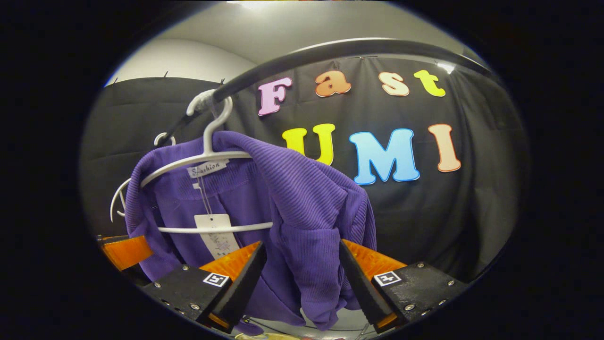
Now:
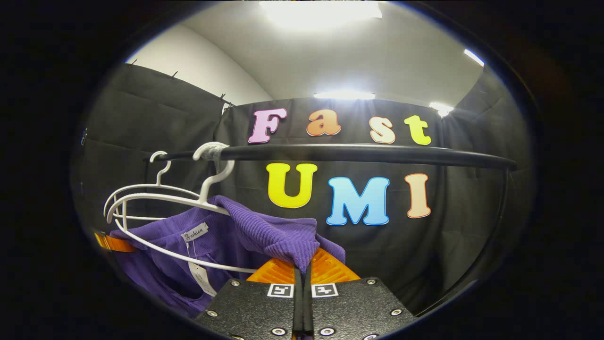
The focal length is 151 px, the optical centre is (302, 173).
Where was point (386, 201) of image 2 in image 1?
[414, 154]
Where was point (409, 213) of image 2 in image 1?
[440, 166]
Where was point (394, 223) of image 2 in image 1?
[425, 179]
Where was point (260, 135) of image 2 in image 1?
[269, 106]
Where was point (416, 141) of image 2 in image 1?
[431, 93]
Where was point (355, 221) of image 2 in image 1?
[384, 178]
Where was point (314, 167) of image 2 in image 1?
[331, 126]
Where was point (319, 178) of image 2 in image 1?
[339, 136]
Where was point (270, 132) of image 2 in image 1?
[279, 101]
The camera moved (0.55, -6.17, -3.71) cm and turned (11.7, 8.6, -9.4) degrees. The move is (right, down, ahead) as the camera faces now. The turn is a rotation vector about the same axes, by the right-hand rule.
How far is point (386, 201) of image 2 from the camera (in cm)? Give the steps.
Same point in image 1: (414, 154)
Lens distortion: too large to triangulate
Depth by eye ≈ 74.5 cm
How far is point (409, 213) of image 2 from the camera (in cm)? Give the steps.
Same point in image 1: (440, 166)
Lens distortion: too large to triangulate
Depth by eye ≈ 68.5 cm
